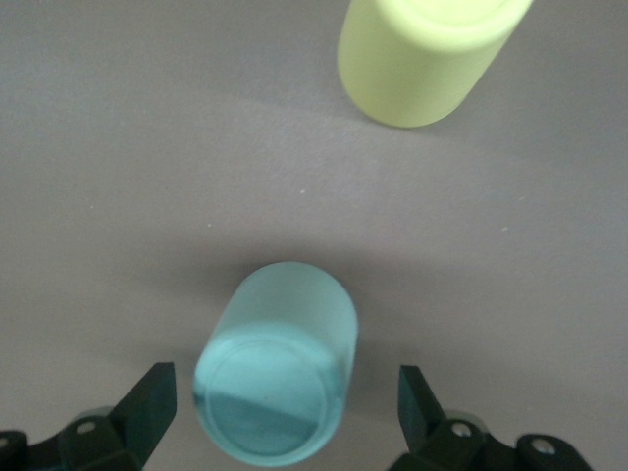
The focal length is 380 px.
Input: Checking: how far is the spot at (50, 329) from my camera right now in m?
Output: approx. 0.22 m
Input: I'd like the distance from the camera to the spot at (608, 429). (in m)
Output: approx. 0.21 m
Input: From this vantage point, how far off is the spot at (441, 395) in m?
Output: approx. 0.22 m
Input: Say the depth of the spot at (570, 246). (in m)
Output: approx. 0.21 m
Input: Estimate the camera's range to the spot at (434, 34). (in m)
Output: approx. 0.12 m
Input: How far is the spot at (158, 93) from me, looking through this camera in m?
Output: approx. 0.21 m
